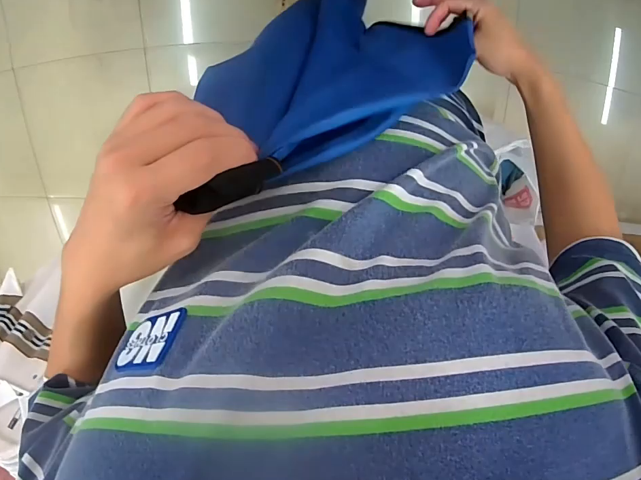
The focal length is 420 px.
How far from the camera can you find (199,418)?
17.5cm

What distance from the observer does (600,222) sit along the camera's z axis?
12.95 inches

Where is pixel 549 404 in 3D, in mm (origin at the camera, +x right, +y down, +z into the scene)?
(110, 75, 163)

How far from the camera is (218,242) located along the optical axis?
0.898 ft

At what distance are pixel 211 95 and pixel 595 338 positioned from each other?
1.024 ft

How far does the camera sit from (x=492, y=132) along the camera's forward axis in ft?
3.990

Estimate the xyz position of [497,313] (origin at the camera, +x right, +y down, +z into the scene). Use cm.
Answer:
(9.0, 3.6, 19.5)

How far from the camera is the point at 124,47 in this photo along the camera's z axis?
1.217m

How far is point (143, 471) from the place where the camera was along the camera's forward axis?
16.0cm

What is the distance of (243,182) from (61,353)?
219 millimetres

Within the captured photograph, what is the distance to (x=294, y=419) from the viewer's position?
174 mm

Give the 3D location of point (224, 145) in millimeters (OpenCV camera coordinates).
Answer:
(-49, -49, 208)

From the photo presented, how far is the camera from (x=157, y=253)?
0.747 ft

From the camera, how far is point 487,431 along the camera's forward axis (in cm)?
16.0
